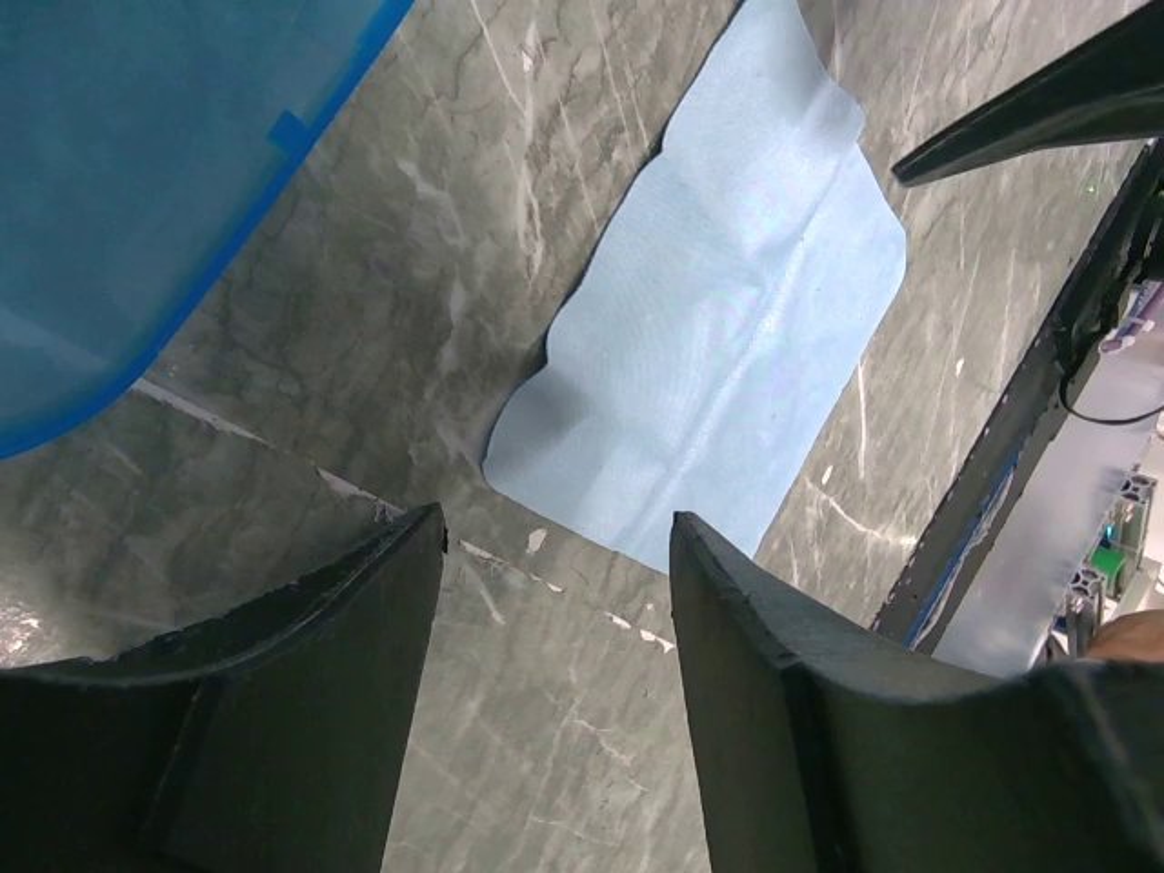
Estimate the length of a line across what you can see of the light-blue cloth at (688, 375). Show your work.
Real size ≈ 14.3 cm
Edge pixels: (594, 541), (847, 97)
Apparent size = √((847 - 594)² + (541 - 97)²) = 511 px
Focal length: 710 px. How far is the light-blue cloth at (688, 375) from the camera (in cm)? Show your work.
Distance = focal length · real size / apparent size = 710 · 14.3 / 511 = 19.9 cm
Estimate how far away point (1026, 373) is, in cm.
39.2
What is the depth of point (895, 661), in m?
0.075
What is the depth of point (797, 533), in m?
0.273
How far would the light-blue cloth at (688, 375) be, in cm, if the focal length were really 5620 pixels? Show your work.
Distance = focal length · real size / apparent size = 5620 · 14.3 / 511 = 157.3 cm
